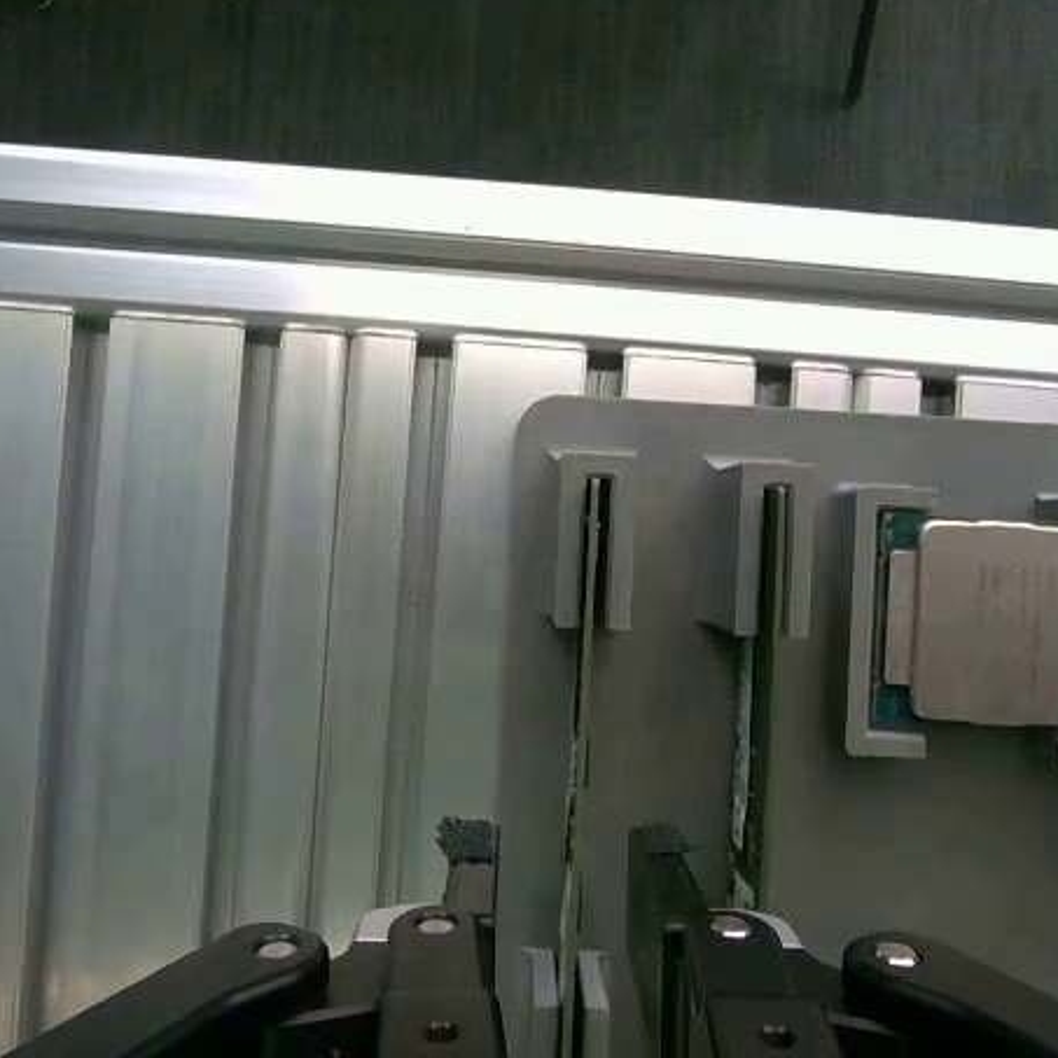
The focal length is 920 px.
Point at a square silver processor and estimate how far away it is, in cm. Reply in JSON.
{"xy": [1000, 585], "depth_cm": 19.4}
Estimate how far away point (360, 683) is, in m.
0.210
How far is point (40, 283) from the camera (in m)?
0.209
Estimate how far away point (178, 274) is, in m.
0.211
